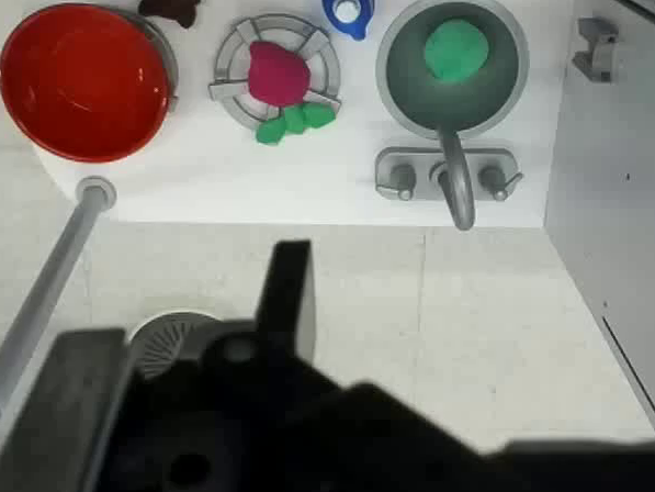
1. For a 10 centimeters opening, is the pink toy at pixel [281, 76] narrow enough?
Yes
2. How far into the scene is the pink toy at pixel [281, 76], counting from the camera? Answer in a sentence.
I'd say 79.4 centimeters.
